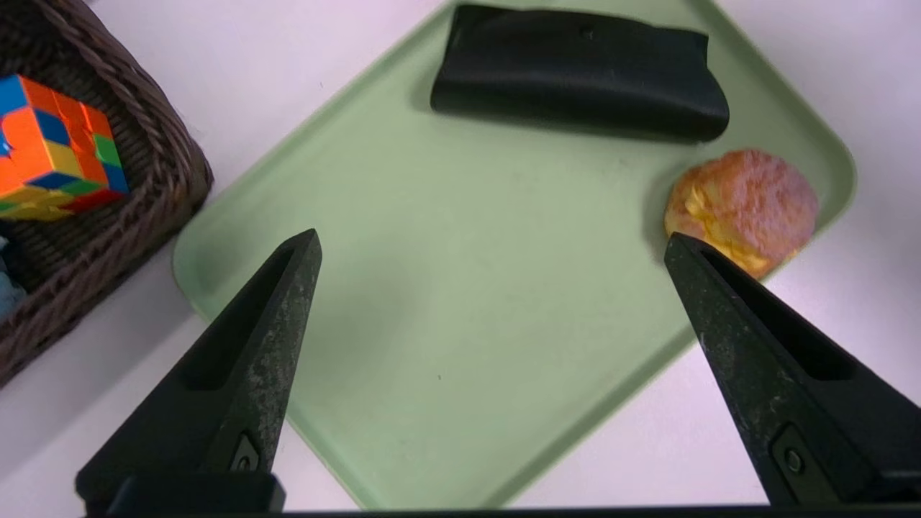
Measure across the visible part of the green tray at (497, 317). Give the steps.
True span ≈ 27.2 cm
Edges: (376, 63), (649, 379)
Span in the image = √((649 − 376)² + (379 − 63)²) = 418 px
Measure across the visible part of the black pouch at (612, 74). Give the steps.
True span ≈ 16.1 cm
Edges: (445, 54), (720, 87)
Span in the image = √((720 − 445)² + (87 − 54)²) = 277 px
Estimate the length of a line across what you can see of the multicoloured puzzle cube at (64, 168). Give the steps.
True span ≈ 7.2 cm
Edges: (64, 95), (64, 216)
Span in the image = 216 − 95 = 121 px
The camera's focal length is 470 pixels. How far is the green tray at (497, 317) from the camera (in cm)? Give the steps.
Distance = focal length × true span / span in the image = 470 × 27.2 / 418 = 30.6 cm
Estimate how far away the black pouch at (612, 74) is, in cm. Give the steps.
Distance = focal length × true span / span in the image = 470 × 16.1 / 277 = 27.3 cm
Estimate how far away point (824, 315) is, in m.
0.297
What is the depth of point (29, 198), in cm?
24.9
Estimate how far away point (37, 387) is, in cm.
31.3
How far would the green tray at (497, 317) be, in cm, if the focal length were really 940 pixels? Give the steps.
Distance = focal length × true span / span in the image = 940 × 27.2 / 418 = 61.2 cm
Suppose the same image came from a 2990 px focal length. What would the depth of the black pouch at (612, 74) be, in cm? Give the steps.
Distance = focal length × true span / span in the image = 2990 × 16.1 / 277 = 173.8 cm
